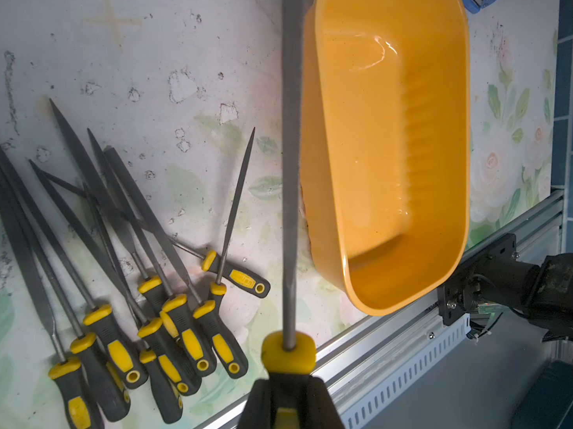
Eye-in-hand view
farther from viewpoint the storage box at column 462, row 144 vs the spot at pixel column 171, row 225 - the storage box at column 462, row 144
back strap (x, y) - no back strap visible
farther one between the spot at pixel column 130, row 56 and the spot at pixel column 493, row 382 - the spot at pixel column 493, row 382
